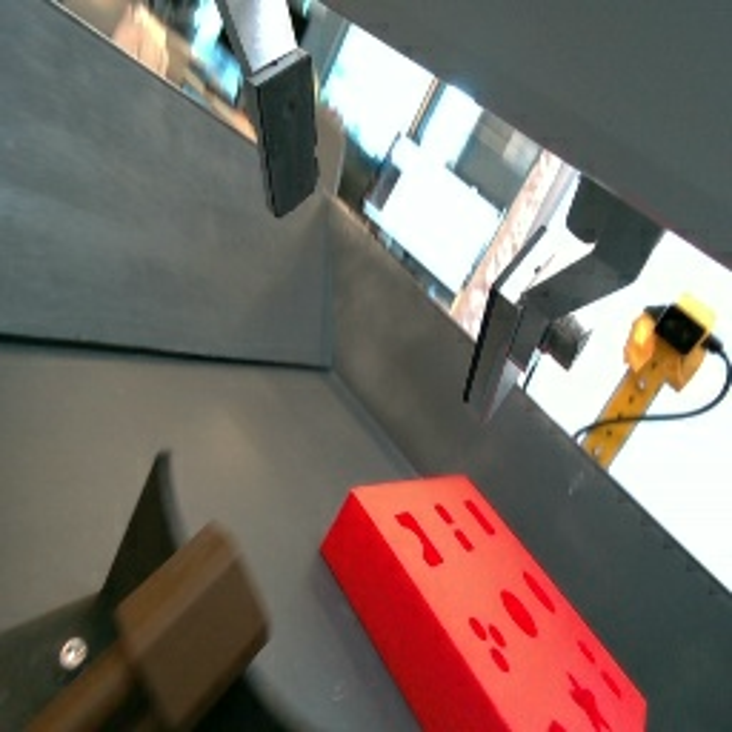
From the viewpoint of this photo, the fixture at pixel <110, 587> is 8.5 in away.
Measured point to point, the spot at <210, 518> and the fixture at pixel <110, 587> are 3.7 in apart.
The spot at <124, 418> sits 12.6 in from the camera.
